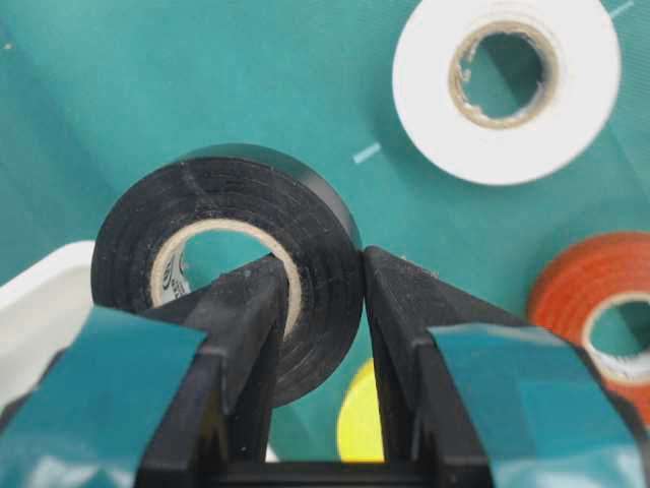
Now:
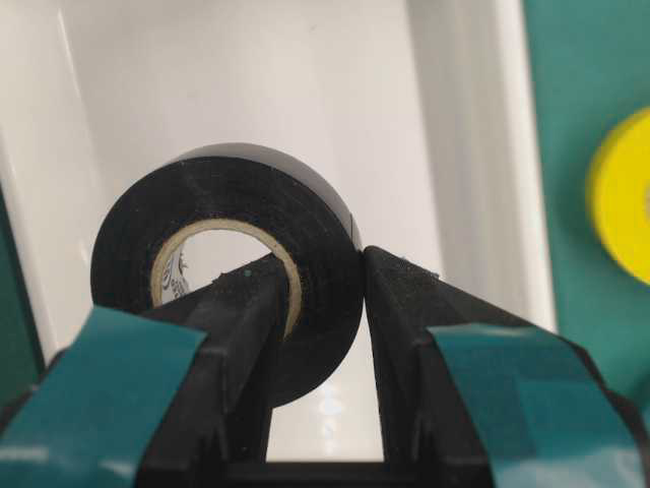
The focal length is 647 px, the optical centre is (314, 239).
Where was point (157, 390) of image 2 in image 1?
on the gripper
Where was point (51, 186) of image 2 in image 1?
out of view
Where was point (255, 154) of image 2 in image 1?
moved
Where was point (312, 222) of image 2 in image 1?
moved
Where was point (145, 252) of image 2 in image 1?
moved
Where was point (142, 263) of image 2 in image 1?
moved
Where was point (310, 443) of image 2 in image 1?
out of view
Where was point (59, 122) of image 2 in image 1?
out of view
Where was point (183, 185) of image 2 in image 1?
moved
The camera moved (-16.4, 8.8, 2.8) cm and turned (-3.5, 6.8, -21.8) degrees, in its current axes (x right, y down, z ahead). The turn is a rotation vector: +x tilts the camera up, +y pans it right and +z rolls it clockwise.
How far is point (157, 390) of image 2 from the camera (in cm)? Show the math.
In image 1: it moves with the camera, so can't triangulate
Depth ≈ 7.6 cm
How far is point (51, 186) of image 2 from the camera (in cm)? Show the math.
In image 1: out of view, so can't triangulate
Depth ≈ 29.1 cm
